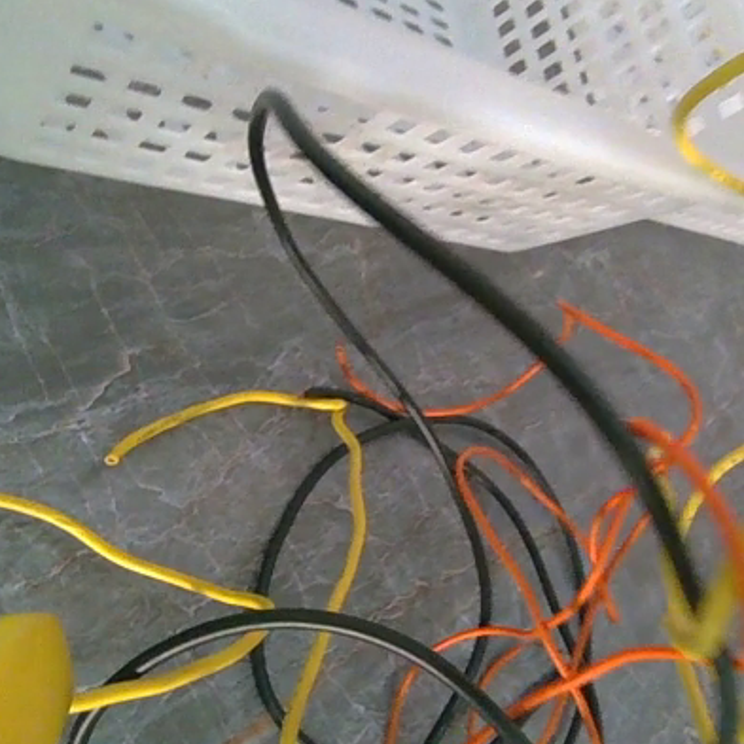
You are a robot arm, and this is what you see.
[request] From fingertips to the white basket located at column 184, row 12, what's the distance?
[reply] approx. 9.2 cm
